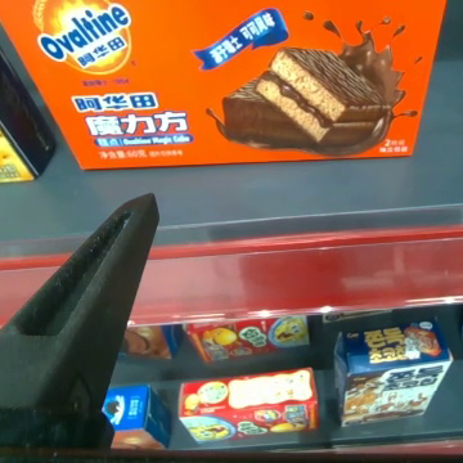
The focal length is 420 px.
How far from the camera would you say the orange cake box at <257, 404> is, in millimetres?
422 millimetres from the camera.
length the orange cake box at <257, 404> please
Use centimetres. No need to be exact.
14 centimetres end to end.
